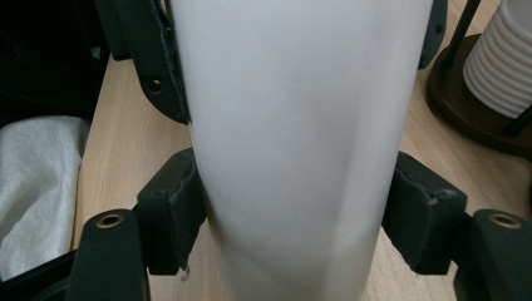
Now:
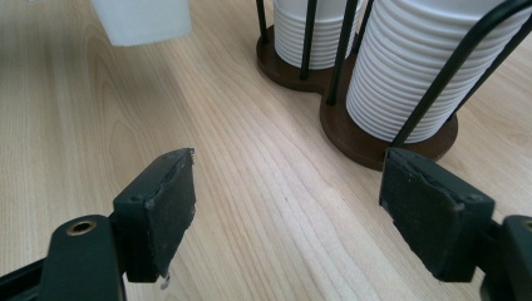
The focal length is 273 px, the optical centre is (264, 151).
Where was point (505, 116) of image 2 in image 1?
out of view
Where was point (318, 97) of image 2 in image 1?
[526, 165]
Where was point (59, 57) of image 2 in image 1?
hidden
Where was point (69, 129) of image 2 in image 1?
[186, 133]
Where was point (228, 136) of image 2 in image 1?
hidden
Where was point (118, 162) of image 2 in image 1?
hidden
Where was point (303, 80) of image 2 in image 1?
[507, 137]
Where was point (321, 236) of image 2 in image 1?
out of view
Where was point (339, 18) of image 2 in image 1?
out of view
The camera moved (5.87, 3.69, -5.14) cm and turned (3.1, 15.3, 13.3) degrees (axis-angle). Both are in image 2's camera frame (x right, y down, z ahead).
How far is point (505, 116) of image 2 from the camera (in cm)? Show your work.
Match in image 1: out of view, so can't triangulate
Estimated depth ~ 22.8 cm
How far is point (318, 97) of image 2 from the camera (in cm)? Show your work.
Match in image 1: (526, 165)
Lens distortion: small
With the camera's turn undone = (526, 165) rotated by (-3.1, -15.3, -13.3) degrees = (411, 134)
Parallax in x = 411 - 318 = 93 px
Pixels from centre = 411 - 264 = 147 px
Depth = (focal length * move right - pixels from centre * move ahead) / parallax = (273 * 5.87 - 147 * (-5.14)) / 93 = (1602.51 - (-755.58)) / 93 = 2358.09 / 93 = 25.4 cm
